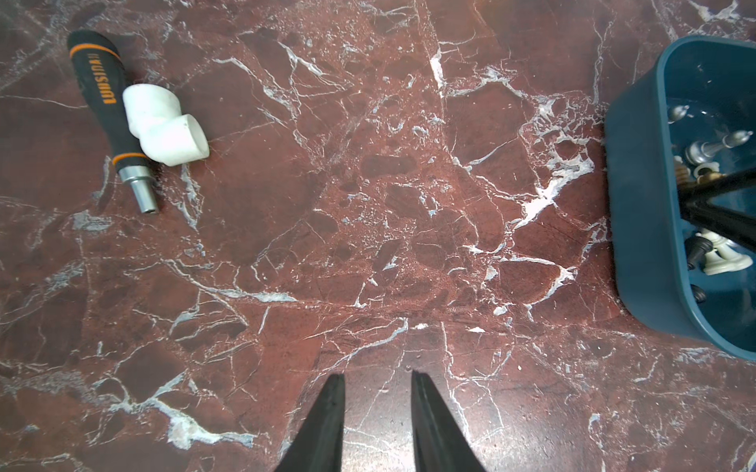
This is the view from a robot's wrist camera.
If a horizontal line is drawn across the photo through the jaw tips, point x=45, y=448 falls below it.
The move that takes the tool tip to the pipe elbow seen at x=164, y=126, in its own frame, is 17.0 centimeters to the left, 6.4 centimeters up and 16.3 centimeters forward.
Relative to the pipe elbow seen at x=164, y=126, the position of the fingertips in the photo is lower.
